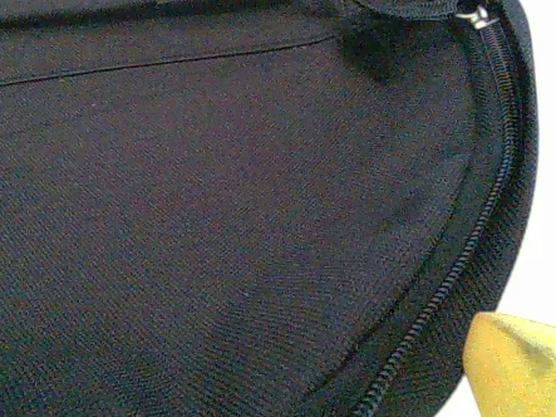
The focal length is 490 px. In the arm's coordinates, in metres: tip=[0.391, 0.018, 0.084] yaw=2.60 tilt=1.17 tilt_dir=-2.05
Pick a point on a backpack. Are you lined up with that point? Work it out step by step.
Backpack: pixel (190, 119)
Spot straight below the gripper: (242, 389)
Error right in the picture ≈ -0.017 m
Error up in the picture ≈ 0.092 m
Picture right, in the arm's axes = (cos(yaw), sin(yaw)) = (cos(2.60), sin(2.60)) = (-0.857, 0.516)
Picture up, in the arm's axes = (-sin(yaw), cos(yaw)) = (-0.516, -0.857)
Move = error right × picture right + error up × picture up = -0.017 × (-0.857, 0.516) + 0.092 × (-0.516, -0.857) = (-0.033, -0.088) m
Target = tip + move = (0.391, 0.018) + (-0.033, -0.088) = (0.358, -0.070) m
Distance to move = √((-0.033)² + (-0.088)²) = 0.094 m
Lined up (within 0.02 m)? 0.094 ≥ 0.02, so no
